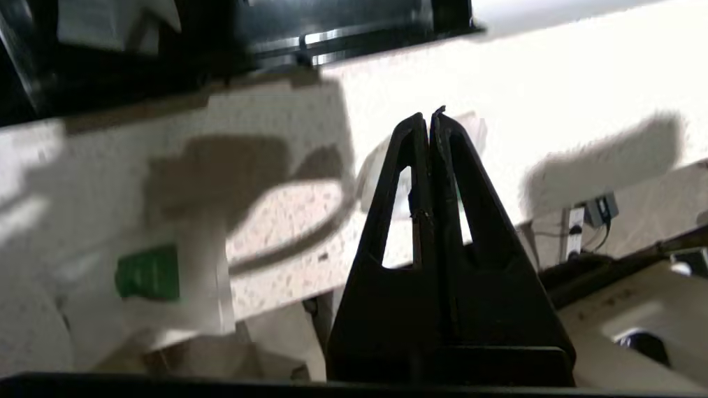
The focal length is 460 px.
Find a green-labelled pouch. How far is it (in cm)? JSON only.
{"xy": [152, 286], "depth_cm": 22.3}
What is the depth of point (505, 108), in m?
0.28
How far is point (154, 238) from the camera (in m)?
0.24
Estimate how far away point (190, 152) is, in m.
0.24
